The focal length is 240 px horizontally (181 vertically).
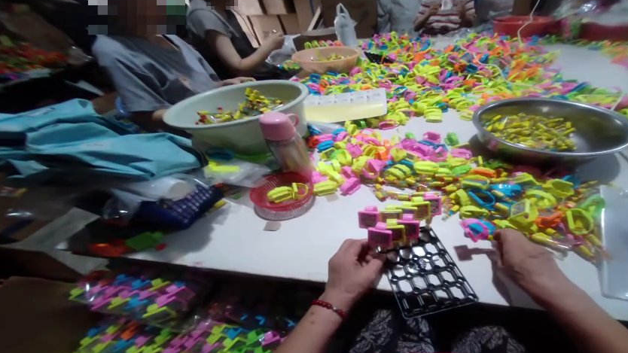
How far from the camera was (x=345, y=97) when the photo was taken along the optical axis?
0.905 meters

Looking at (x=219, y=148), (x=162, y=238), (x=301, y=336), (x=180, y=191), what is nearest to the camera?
(x=301, y=336)

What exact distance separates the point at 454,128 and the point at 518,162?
0.308 metres

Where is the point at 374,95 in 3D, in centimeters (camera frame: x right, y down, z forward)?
(22.3, -37.9, 86.4)

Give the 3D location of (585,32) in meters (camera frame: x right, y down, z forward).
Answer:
(1.474, -1.063, 1.089)

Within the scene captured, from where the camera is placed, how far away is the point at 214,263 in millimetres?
484

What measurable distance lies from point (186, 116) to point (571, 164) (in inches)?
37.72

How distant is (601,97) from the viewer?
0.638 metres

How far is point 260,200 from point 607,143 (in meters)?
0.886

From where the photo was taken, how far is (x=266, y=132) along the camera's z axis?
0.541m

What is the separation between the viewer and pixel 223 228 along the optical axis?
558 mm

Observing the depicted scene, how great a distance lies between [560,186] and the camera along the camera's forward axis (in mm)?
365

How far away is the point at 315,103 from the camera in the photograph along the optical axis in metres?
0.930

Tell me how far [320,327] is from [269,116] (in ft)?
1.614

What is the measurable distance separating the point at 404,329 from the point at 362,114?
781 mm

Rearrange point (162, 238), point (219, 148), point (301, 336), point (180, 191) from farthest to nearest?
point (219, 148)
point (162, 238)
point (180, 191)
point (301, 336)

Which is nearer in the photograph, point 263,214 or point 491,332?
point 491,332

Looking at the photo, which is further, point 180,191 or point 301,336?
point 180,191

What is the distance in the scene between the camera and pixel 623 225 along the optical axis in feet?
0.979

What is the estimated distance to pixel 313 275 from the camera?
1.336ft

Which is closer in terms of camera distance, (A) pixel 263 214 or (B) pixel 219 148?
(A) pixel 263 214

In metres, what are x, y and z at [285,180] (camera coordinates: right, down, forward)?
(-0.064, 0.016, 0.647)

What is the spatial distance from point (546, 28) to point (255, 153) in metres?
2.024
